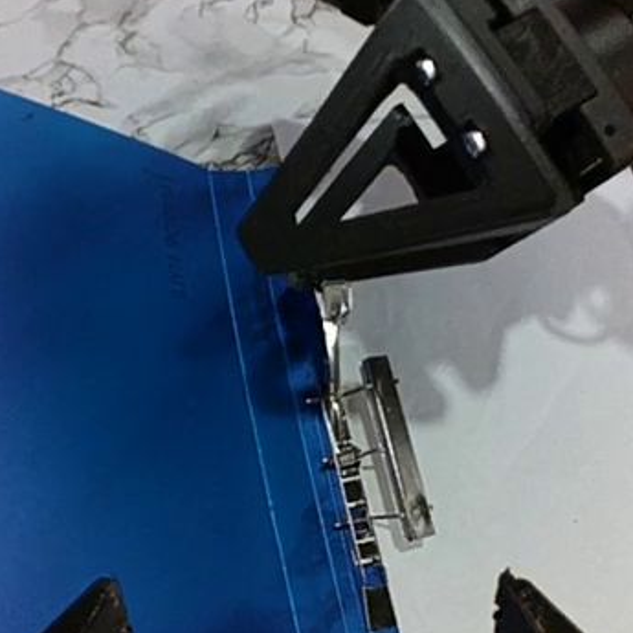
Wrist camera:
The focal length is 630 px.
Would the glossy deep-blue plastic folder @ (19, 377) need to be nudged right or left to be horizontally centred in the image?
right

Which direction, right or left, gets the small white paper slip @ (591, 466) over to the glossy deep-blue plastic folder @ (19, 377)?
left

